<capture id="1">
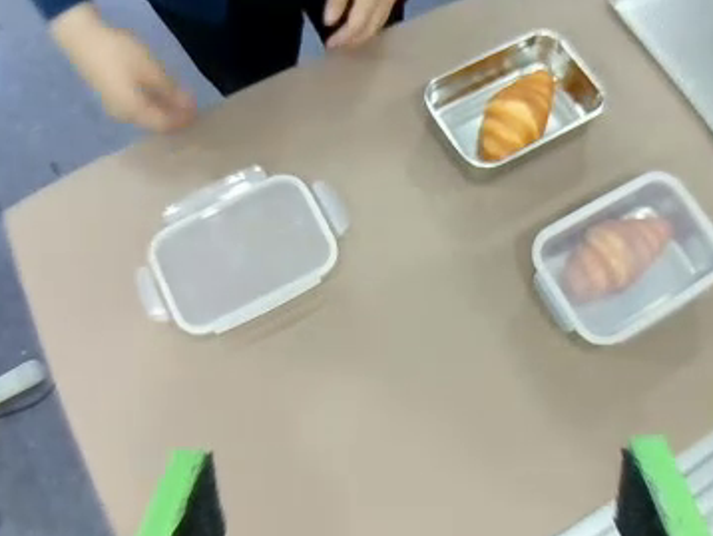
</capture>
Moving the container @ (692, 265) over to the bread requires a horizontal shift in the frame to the left.
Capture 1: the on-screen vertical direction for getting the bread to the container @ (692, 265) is down
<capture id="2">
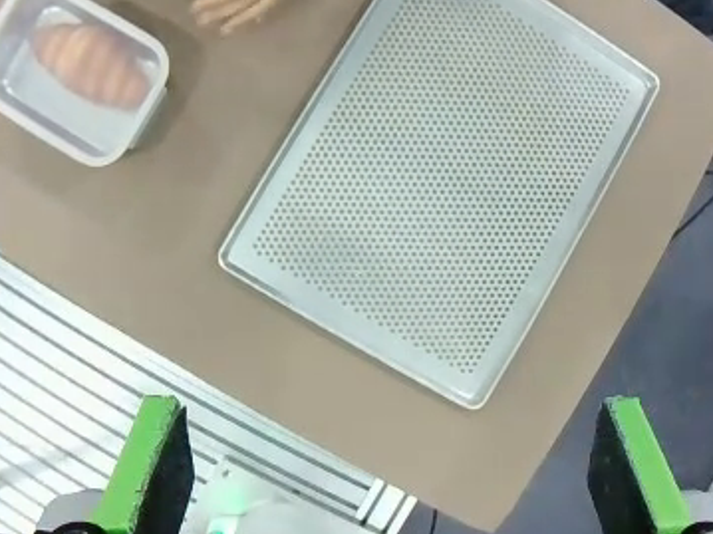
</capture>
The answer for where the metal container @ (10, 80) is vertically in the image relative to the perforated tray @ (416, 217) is up.
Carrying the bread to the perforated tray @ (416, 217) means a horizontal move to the right in the frame.
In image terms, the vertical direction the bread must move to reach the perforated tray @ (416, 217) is down.
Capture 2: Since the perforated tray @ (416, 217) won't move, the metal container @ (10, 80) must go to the right in the image to meet it.
